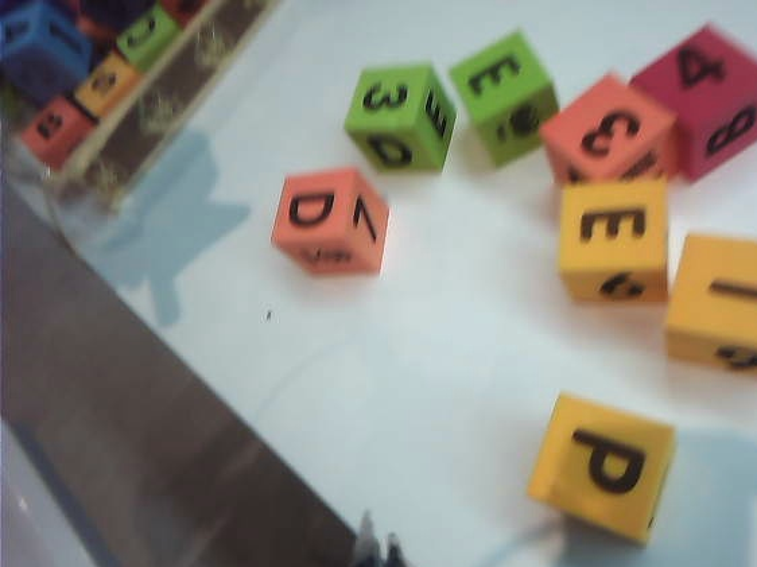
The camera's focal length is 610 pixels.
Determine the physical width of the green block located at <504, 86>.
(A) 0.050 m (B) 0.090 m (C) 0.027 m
(A)
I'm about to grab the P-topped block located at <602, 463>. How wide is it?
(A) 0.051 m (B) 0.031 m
(A)
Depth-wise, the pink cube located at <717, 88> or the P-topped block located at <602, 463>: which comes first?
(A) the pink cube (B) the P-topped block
(B)
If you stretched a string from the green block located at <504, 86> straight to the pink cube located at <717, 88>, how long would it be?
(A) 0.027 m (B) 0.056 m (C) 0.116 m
(C)
